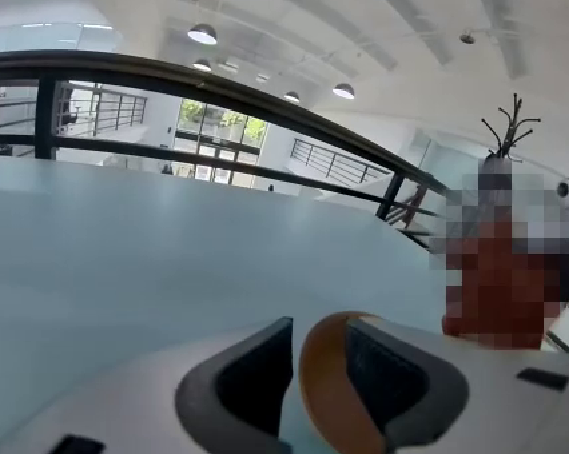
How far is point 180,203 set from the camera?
38.3 centimetres

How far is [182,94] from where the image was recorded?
0.461m

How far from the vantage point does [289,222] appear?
455 mm

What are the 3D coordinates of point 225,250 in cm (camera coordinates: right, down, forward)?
(-8.9, 3.5, 30.1)

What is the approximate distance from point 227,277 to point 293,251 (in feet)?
0.438

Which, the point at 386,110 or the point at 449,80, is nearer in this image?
the point at 449,80

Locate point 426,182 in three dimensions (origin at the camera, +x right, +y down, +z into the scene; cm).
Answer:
(87.8, -28.1, 105.2)

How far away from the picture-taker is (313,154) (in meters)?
6.811

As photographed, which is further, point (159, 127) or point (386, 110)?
point (159, 127)

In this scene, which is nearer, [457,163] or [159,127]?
[457,163]

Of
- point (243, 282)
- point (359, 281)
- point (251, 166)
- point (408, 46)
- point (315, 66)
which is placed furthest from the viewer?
point (315, 66)

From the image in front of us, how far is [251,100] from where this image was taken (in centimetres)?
52.9

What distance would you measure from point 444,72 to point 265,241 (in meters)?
5.515

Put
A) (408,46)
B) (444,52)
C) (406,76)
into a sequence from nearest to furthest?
1. (444,52)
2. (408,46)
3. (406,76)

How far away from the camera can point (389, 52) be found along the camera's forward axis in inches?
132.16

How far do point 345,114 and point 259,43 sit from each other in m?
3.345

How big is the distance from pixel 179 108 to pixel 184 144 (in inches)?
54.74

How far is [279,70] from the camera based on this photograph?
5682mm

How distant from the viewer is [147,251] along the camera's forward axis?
0.244 metres

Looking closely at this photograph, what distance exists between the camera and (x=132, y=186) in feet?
1.239

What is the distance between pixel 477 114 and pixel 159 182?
4939 mm

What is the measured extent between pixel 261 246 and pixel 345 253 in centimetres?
17.6

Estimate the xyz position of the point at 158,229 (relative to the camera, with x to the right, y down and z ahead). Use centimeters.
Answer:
(-19.5, 0.4, 29.3)
